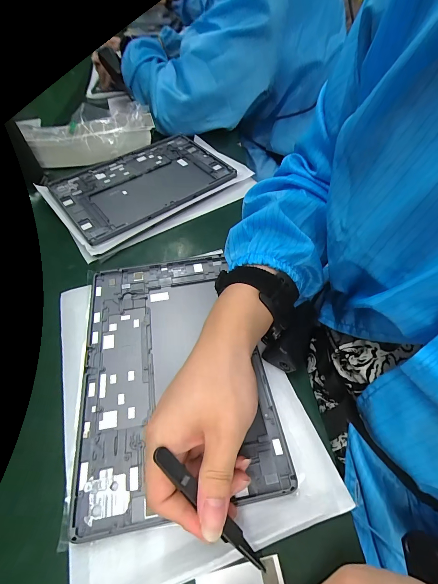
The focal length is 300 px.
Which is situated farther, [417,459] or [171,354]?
[171,354]

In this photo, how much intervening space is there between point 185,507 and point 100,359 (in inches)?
6.31

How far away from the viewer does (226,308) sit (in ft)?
0.776

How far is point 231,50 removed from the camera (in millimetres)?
499

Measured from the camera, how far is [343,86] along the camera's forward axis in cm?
23.2

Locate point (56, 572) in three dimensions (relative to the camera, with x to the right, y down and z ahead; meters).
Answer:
(-0.110, 0.190, 0.202)

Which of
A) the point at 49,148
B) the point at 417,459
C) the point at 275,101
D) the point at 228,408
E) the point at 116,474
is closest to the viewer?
the point at 228,408

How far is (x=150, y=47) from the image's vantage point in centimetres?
62.6

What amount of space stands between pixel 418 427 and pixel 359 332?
0.266 ft

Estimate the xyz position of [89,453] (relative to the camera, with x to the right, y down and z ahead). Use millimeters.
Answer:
(-105, 131, 241)

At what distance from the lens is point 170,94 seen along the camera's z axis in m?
0.547

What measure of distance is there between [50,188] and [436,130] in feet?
1.633

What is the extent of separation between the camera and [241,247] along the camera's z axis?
0.283m

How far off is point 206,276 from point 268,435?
18.6 cm

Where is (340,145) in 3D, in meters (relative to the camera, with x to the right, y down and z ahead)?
(0.083, -0.100, 0.203)

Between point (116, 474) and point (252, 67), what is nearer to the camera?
point (116, 474)

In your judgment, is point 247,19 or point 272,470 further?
point 247,19

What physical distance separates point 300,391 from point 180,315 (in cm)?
14.5

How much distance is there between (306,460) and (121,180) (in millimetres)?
463

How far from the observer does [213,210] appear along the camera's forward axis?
0.444 metres

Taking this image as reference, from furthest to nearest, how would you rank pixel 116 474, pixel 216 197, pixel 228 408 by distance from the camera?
pixel 216 197 → pixel 116 474 → pixel 228 408

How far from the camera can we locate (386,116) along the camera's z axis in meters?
0.172

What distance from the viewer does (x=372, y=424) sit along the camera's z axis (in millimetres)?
247
